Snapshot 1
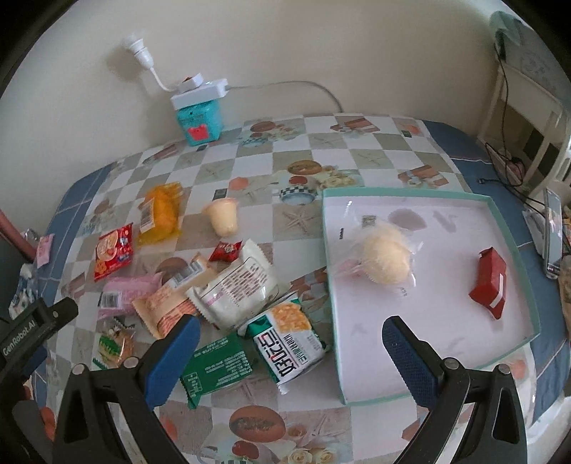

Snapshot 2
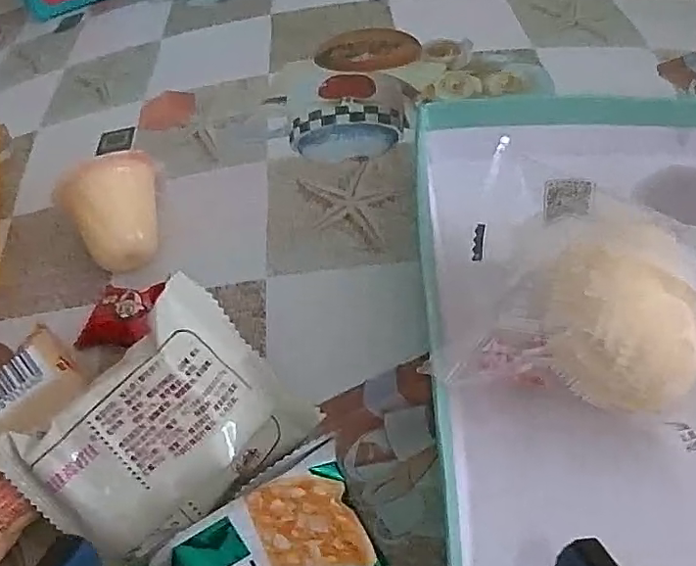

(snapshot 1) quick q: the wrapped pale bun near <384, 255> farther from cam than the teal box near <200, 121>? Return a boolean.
false
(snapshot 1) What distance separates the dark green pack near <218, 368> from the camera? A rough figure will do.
It's 0.16 metres away.
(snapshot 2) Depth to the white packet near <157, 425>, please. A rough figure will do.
0.16 metres.
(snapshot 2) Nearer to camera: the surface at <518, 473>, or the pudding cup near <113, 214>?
Looks like the surface at <518, 473>.
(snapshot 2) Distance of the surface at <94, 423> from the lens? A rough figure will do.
Roughly 0.16 metres.
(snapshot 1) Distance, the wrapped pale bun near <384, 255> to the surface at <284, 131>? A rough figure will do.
I get 0.33 metres.
